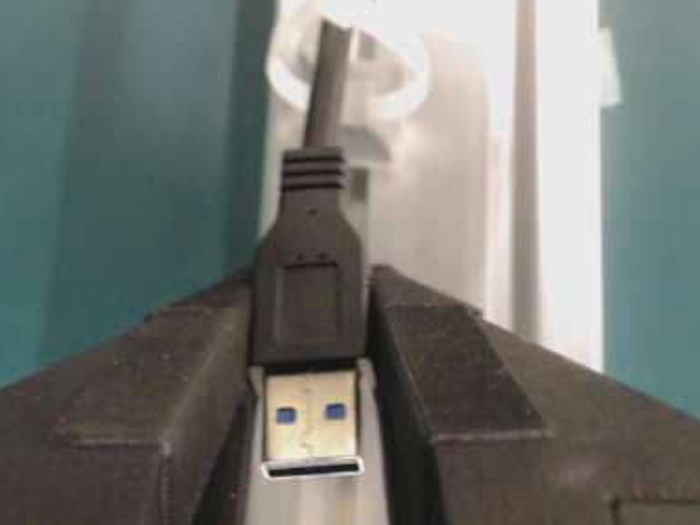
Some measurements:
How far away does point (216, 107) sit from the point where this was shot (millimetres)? 247mm.
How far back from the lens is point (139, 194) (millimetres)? 241mm.
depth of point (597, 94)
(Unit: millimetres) 247mm.
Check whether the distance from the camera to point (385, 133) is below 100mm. No.
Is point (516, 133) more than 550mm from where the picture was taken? No.
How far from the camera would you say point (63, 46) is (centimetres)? 25.1cm.
